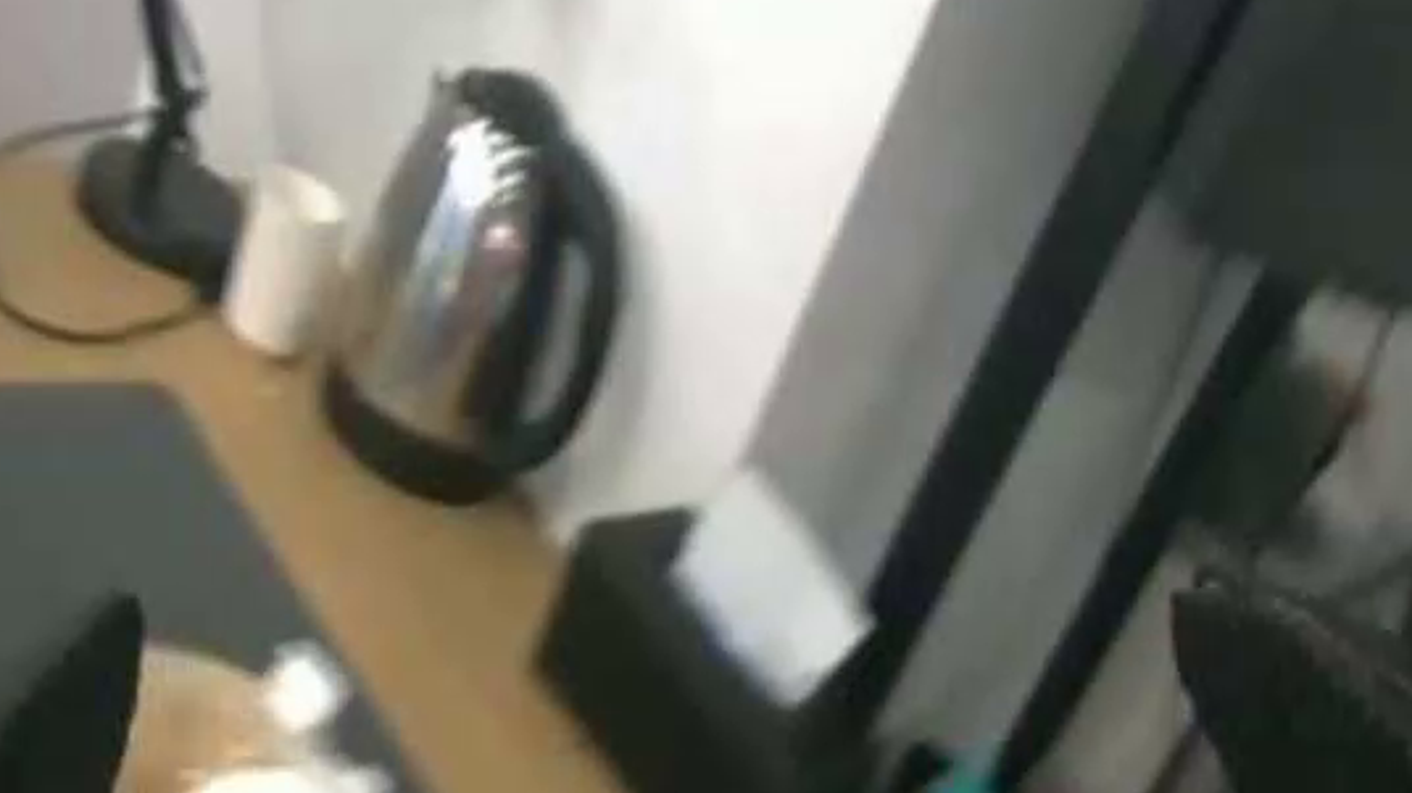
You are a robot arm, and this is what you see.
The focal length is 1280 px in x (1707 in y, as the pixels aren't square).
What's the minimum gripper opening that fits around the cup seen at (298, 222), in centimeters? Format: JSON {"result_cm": 8}
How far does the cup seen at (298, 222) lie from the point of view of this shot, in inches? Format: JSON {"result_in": 39}
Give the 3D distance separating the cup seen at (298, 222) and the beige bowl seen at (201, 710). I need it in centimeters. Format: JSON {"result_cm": 42}
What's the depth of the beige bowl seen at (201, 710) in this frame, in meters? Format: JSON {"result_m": 0.62}
